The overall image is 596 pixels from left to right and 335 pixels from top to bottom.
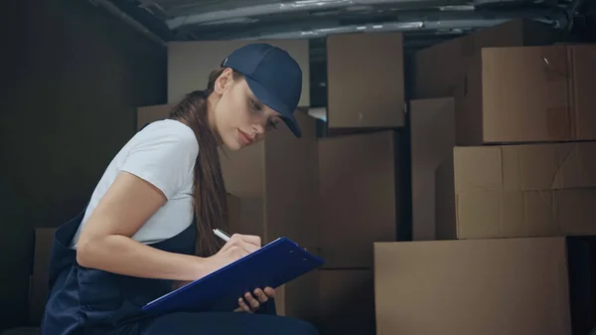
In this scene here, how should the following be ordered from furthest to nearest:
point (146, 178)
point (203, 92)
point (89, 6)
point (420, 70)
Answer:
point (420, 70) → point (89, 6) → point (203, 92) → point (146, 178)

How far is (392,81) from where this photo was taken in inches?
74.6

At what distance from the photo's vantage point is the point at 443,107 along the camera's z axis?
1889 mm

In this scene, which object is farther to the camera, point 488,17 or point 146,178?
point 488,17

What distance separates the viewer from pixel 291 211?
5.73ft

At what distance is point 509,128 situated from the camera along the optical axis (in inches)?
57.8

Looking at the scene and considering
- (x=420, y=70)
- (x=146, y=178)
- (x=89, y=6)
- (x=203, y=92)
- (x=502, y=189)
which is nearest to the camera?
(x=146, y=178)

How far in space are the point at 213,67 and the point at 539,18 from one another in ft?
3.12

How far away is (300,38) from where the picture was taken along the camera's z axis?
2.02 meters

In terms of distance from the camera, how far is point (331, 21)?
1950 mm

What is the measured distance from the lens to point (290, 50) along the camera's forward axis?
193 cm

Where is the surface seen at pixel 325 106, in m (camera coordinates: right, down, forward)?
(0.09, -0.21, 2.25)

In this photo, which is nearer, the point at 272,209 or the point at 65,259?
the point at 65,259

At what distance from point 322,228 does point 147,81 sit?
0.70 m

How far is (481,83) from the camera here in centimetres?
150

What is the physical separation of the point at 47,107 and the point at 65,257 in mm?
666

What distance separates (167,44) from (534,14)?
112 centimetres

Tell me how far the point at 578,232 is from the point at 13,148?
4.09 ft

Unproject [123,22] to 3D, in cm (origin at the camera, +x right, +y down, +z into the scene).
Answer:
(-50, -42, 191)

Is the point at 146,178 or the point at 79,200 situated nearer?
the point at 146,178

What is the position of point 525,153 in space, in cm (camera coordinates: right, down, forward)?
(50, -3, 146)

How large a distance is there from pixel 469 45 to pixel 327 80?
1.37 ft

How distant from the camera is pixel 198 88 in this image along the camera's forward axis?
6.29 feet
